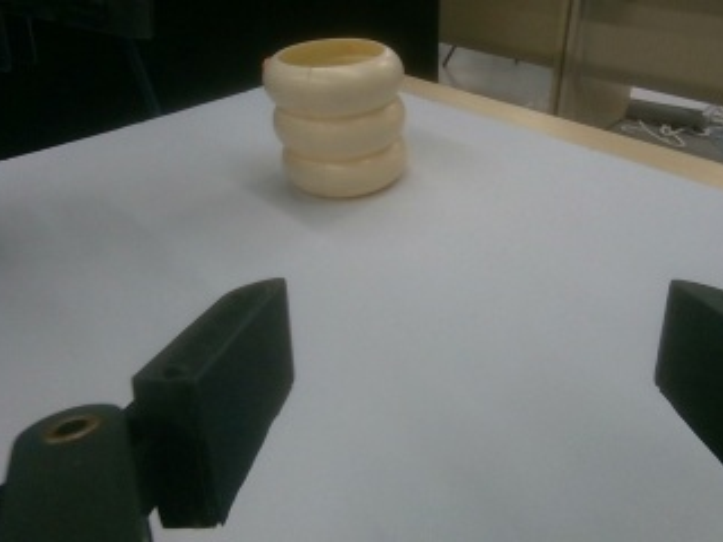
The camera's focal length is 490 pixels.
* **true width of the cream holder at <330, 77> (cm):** 9.6
